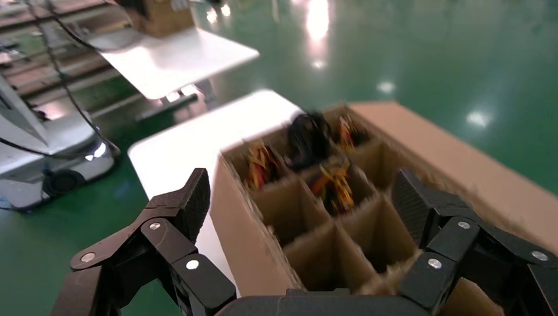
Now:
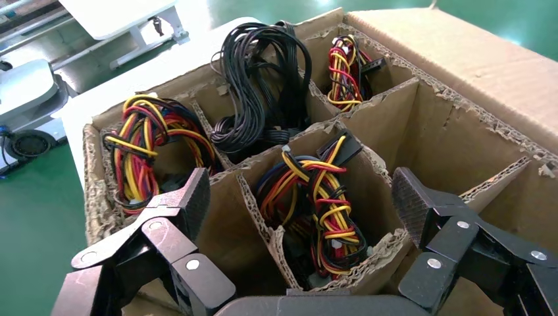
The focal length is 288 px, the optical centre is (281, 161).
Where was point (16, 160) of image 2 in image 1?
[48, 196]
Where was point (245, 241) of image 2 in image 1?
[292, 220]
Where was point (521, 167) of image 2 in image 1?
[422, 177]
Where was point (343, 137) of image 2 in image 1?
[347, 163]
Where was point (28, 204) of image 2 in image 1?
[54, 235]
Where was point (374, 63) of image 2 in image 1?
[361, 131]
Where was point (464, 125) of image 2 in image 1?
[402, 161]
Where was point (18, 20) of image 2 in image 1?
[68, 80]
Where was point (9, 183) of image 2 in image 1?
[37, 216]
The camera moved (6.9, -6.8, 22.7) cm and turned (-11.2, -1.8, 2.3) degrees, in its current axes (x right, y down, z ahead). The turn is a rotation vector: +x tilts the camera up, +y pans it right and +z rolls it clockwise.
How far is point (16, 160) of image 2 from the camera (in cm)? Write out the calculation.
In image 1: (48, 196)
Lens distortion: small
Without the rotation = (48, 196) rotated by (11.2, 1.8, -2.3) degrees = (65, 148)
Shift in x = 65 - 16 = 49 px
Pixels from centre = 65 - 281 = -216 px
Depth = (focal length × move right - pixels from centre × move ahead) / shift = (288 × 6.9 - (-216) × 22.7) / 49 = (1987.2 - (-4903.2)) / 49 = 6890.4 / 49 = 140.6 cm
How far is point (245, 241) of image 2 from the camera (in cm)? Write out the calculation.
In image 1: (292, 220)
Lens distortion: small
Without the rotation = (292, 220) rotated by (11.2, 1.8, -2.3) degrees = (302, 162)
Shift in y = 162 - 241 = -79 px
Pixels from centre = 162 - 161 = 1 px
Depth = (focal length × move down - pixels from centre × move ahead) / shift = (288 × (-6.8) - 1 × 22.7) / (-79) = (-1958.4 - 22.7) / (-79) = -1981.1 / (-79) = 25.1 cm
